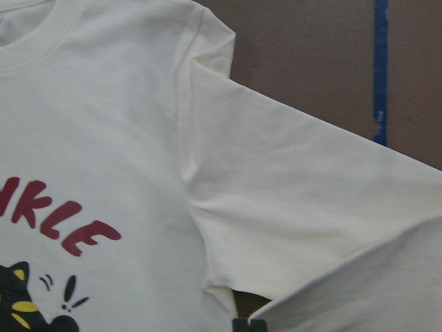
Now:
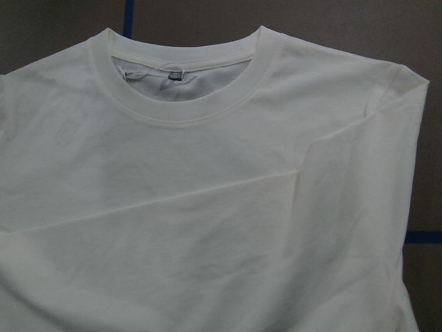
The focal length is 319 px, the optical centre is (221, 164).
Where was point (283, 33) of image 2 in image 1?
out of view
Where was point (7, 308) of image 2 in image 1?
out of view
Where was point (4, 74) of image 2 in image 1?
out of view
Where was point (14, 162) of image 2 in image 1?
out of view
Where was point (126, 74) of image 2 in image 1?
out of view
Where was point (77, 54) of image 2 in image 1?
out of view
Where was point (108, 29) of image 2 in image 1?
out of view
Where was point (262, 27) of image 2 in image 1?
out of view
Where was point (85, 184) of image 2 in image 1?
out of view
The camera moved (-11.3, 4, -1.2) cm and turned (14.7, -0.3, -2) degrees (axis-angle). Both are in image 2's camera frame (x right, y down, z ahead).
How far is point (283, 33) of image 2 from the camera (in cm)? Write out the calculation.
Same point in image 1: out of view, so can't triangulate
Estimated depth ~ 31.8 cm
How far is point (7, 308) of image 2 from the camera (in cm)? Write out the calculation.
Same point in image 1: out of view, so can't triangulate
Estimated depth ~ 29.6 cm
